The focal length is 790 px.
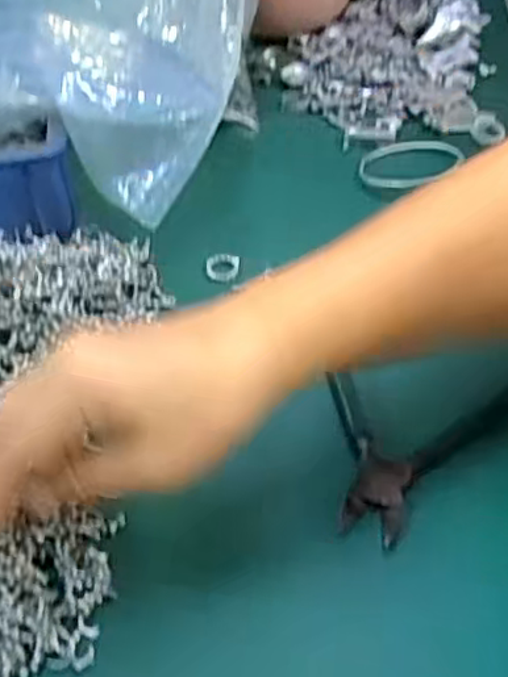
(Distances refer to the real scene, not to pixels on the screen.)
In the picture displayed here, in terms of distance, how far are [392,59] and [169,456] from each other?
427 mm

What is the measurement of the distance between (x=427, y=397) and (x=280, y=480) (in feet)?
0.281

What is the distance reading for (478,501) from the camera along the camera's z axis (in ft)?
1.220

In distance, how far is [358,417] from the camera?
0.384 meters

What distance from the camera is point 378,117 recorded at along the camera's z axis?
1.837ft

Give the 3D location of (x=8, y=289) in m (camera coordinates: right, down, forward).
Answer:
(-0.123, -0.024, 0.386)

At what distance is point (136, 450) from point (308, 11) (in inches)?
18.42

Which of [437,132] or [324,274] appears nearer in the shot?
[324,274]

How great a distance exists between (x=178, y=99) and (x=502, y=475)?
279 mm

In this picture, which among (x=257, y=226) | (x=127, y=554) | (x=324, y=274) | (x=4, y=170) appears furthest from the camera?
(x=257, y=226)

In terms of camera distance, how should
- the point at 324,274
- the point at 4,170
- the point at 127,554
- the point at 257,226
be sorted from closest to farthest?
the point at 324,274, the point at 127,554, the point at 4,170, the point at 257,226

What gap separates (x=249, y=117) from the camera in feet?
1.878

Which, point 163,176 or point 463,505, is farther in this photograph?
point 163,176

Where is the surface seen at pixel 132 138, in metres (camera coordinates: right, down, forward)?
(-0.073, -0.119, 0.464)

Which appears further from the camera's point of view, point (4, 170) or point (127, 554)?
point (4, 170)

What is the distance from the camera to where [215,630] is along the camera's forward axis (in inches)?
13.27

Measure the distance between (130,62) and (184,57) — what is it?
1.40 inches

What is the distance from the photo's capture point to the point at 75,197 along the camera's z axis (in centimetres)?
46.7

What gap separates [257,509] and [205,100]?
24.5cm

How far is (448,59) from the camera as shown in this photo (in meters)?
0.598

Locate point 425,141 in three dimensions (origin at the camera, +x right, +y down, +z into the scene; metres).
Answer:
(0.115, -0.133, 0.543)

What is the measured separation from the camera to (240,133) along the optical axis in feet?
1.863

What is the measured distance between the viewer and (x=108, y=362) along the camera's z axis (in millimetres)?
279
